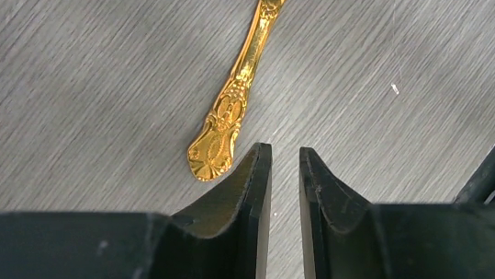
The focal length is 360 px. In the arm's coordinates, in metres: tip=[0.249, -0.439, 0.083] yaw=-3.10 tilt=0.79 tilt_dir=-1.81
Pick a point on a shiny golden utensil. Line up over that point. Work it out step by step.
Shiny golden utensil: pixel (210, 154)
Where the gripper would land: (254, 125)
Error right in the image ≈ -0.026 m
Error up in the image ≈ -0.016 m
Image right, in the arm's axes = (cos(yaw), sin(yaw)) = (cos(-3.10), sin(-3.10)) = (-0.999, -0.042)
Image up, in the arm's axes = (-sin(yaw), cos(yaw)) = (0.042, -0.999)
Move = error right · image right + error up · image up = -0.026 · (-0.999, -0.042) + (-0.016) · (0.042, -0.999) = (0.025, 0.017) m
Goal = tip + move = (0.249, -0.439) + (0.025, 0.017) = (0.274, -0.422) m
Distance to move = √(0.025² + 0.017²) = 0.030 m
Lined up already (within 0.02 m)? 0.030 ≥ 0.02, so no
